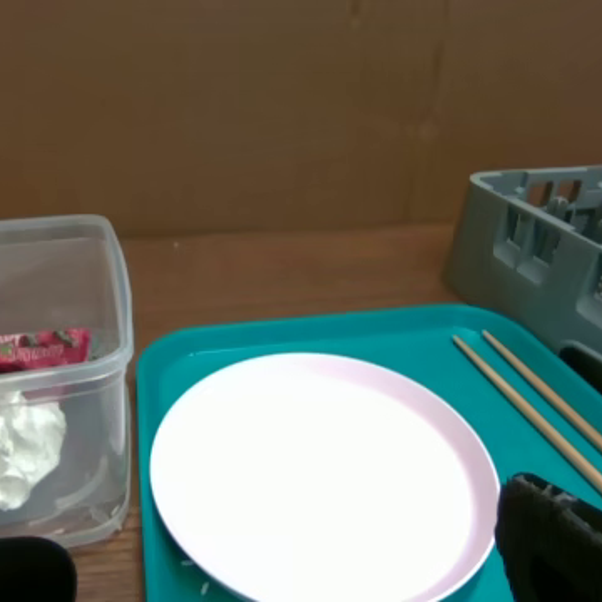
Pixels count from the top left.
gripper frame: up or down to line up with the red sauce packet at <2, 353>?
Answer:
Down.
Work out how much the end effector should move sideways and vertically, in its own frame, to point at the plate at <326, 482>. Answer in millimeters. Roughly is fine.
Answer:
48mm right, 151mm down.
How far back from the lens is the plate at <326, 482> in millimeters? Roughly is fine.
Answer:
302mm.
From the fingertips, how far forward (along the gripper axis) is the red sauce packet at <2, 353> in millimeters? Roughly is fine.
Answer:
221mm.
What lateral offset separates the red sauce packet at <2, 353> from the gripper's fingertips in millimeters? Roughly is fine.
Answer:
150mm left.
